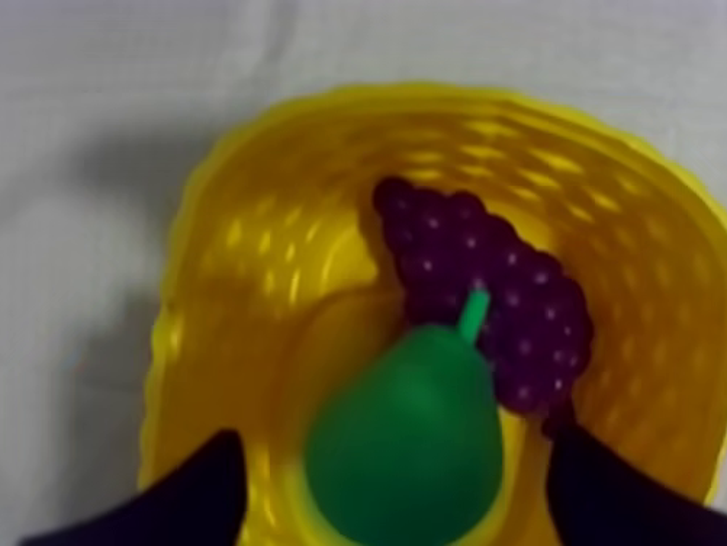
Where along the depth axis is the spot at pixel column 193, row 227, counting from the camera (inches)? It's about 7.1 inches away.
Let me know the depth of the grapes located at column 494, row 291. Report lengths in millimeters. Approximately 227 millimeters.
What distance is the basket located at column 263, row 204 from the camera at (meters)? It's roughly 0.212 meters from the lens.
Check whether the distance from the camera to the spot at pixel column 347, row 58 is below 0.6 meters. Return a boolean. true
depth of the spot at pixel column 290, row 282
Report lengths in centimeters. Around 25.1 centimeters.
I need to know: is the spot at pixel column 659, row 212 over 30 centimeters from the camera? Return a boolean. false
